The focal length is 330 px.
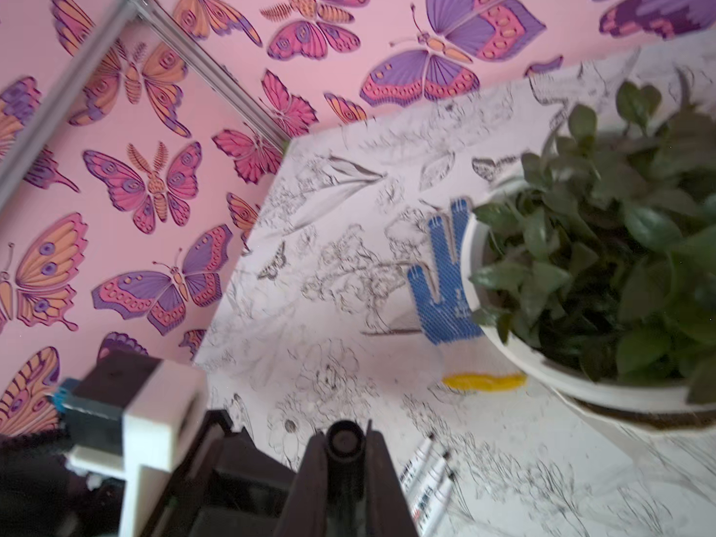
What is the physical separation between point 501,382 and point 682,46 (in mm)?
375

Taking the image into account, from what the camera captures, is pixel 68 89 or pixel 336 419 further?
pixel 68 89

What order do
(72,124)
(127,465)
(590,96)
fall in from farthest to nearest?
(72,124) > (590,96) > (127,465)

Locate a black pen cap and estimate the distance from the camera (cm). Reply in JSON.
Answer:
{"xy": [344, 442], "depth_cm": 9.1}

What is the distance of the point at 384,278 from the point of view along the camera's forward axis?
46.0 cm

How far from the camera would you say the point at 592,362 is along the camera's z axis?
6.78 inches

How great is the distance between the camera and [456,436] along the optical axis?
1.084 feet

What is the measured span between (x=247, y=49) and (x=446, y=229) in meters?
0.518

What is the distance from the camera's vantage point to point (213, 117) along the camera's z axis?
72.2 centimetres

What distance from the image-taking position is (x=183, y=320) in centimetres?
71.9

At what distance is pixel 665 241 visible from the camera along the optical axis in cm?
14.0

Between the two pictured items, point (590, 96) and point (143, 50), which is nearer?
point (590, 96)

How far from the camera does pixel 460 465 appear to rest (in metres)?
0.320

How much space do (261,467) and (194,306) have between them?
0.636 m

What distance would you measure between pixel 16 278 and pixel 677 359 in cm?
79.2

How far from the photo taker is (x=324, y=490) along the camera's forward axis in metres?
0.072

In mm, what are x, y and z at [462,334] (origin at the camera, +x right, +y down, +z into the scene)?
(110, 66, 358)

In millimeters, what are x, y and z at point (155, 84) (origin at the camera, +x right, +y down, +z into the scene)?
(-404, -343, 635)
